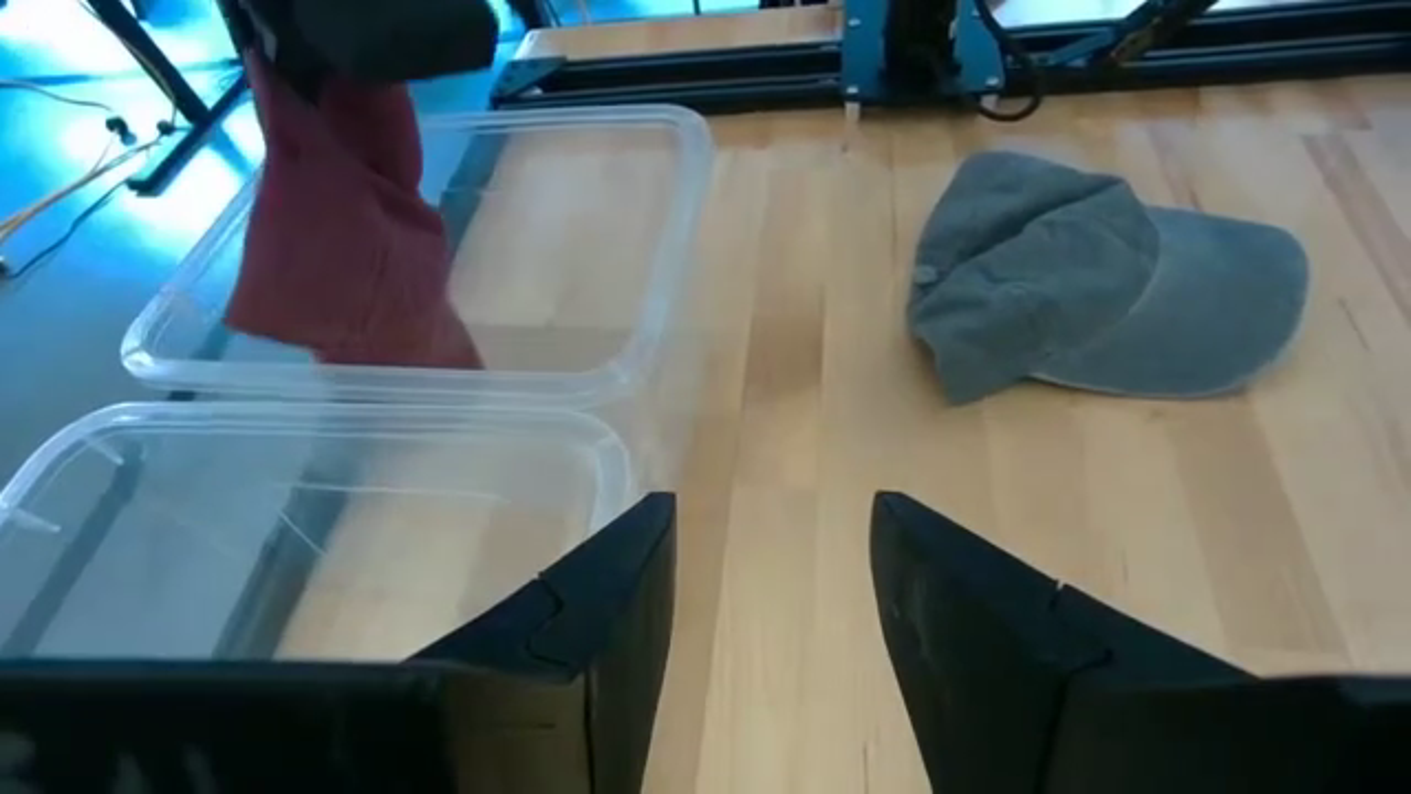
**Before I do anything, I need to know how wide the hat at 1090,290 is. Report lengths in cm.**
12.7

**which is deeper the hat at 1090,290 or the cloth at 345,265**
hat

